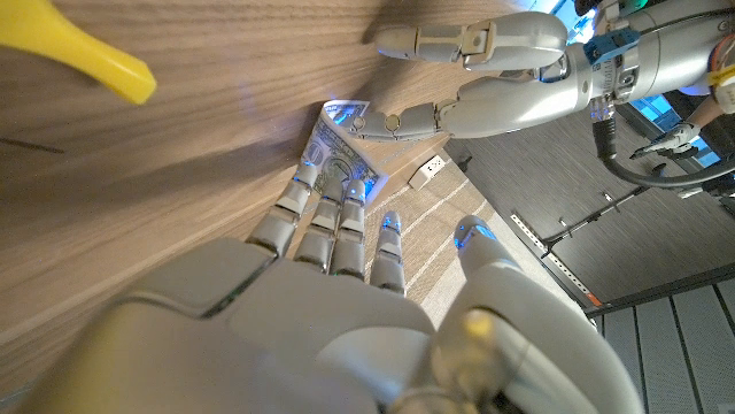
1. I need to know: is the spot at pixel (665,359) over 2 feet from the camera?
Yep.
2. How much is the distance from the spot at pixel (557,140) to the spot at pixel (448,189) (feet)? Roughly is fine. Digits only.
4
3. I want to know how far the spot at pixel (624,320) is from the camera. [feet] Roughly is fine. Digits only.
6
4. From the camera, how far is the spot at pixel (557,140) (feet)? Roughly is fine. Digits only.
5
